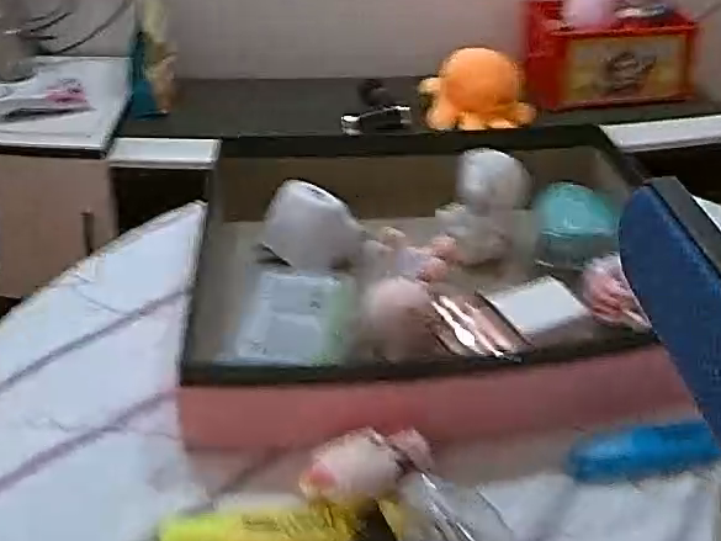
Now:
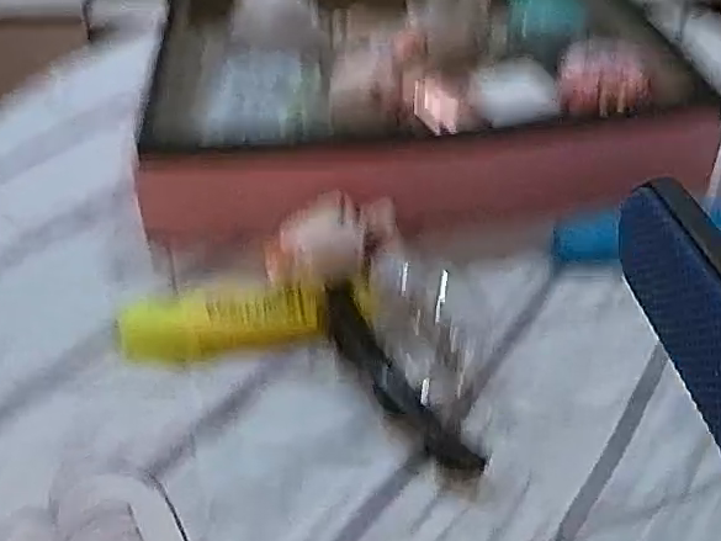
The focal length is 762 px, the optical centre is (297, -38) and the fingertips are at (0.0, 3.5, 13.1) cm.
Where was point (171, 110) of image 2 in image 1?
[210, 321]
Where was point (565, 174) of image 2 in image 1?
[584, 393]
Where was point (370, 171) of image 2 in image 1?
[400, 393]
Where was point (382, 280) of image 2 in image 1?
[410, 500]
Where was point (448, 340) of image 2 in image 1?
out of view
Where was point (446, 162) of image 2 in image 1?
[473, 384]
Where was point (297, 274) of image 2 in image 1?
[330, 496]
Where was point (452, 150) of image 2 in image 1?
[479, 373]
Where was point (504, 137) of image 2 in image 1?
[529, 360]
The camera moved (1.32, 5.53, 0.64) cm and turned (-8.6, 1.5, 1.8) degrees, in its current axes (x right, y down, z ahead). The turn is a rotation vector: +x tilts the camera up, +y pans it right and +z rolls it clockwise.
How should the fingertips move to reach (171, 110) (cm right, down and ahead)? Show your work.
In image 1: (210, 321)
Lens distortion: too large to triangulate
Depth by eye ~ 36.6 cm
Right of the camera ~ -6.2 cm
Down from the camera ~ 7.2 cm
From the fingertips = (right, down, depth) - fingertips = (-6.2, 7.2, 36.6) - (0.0, 3.5, 13.1) = (-6.2, 3.7, 23.5) cm
Between the fingers? no
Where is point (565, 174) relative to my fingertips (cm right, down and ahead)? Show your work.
In image 1: (584, 393)
Lens distortion: too large to triangulate
Depth by eye ~ 32.1 cm
Right of the camera ~ 12.1 cm
Down from the camera ~ 9.6 cm
From the fingertips = (right, down, depth) - fingertips = (12.1, 9.6, 32.1) - (0.0, 3.5, 13.1) = (12.1, 6.1, 19.0) cm
Between the fingers? no
